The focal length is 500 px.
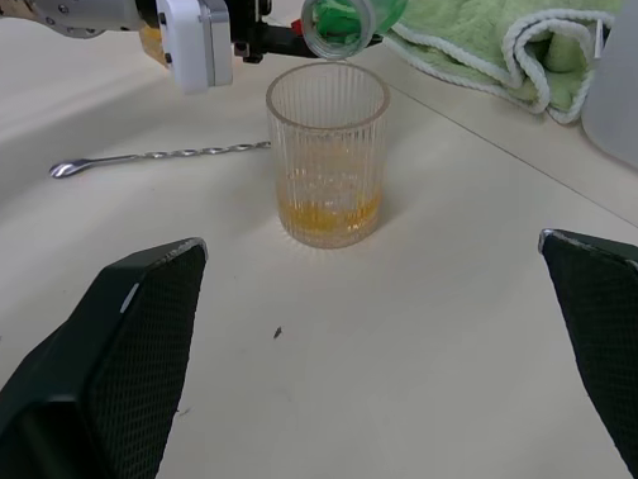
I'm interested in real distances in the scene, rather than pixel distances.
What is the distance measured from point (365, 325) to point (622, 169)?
0.801 ft

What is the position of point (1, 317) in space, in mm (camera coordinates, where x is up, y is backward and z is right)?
(-45, -290, -185)

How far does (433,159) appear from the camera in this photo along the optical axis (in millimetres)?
382

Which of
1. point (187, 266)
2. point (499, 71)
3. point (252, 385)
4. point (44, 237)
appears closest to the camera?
point (187, 266)

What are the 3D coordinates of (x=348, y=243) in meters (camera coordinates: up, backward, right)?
(-0.003, -0.325, 0.020)

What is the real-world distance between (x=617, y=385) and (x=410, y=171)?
30.4 centimetres

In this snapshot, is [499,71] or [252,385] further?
[499,71]

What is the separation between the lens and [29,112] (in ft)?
1.373

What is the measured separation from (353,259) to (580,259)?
0.233 metres

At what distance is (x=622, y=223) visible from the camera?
1.105 ft

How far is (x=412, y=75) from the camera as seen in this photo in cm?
46.1

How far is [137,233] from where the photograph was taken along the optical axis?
331mm

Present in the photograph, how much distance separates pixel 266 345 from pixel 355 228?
9.4cm

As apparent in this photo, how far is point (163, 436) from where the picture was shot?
0.081 meters

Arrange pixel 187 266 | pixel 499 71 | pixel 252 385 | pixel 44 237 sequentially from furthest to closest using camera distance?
pixel 499 71
pixel 44 237
pixel 252 385
pixel 187 266

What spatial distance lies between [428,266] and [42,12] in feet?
0.902

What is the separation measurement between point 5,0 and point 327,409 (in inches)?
11.46

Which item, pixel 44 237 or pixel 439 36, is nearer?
pixel 44 237

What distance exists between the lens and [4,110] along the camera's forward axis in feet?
1.377

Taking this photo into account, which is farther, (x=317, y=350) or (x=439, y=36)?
(x=439, y=36)

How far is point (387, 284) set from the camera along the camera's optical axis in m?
0.306

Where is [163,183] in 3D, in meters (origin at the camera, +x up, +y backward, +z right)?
(0.041, -0.362, -0.113)

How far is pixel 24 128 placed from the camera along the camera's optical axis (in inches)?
15.88
